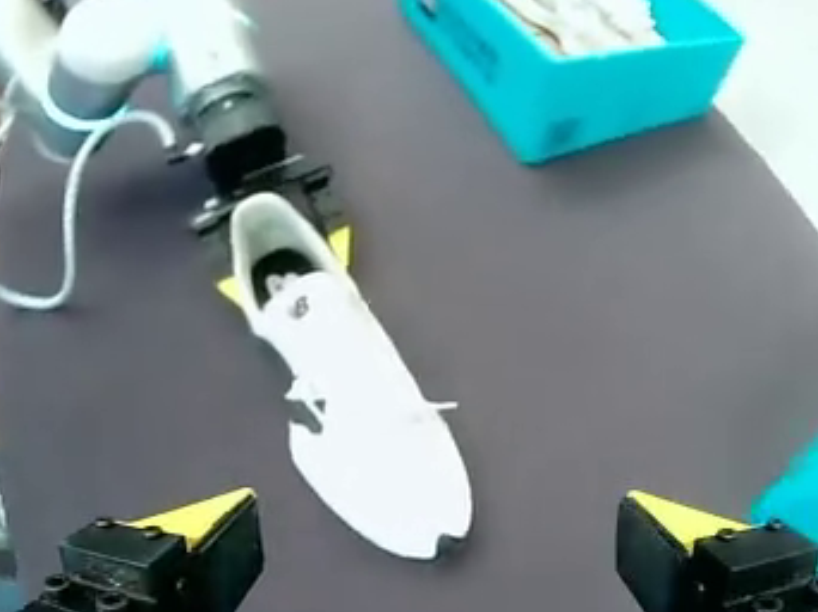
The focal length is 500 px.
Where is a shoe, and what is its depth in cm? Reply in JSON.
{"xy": [376, 453], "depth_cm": 32.0}
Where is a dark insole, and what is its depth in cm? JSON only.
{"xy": [288, 261], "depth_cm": 40.5}
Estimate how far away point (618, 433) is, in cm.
40.0
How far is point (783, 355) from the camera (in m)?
0.434
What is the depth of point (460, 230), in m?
0.476
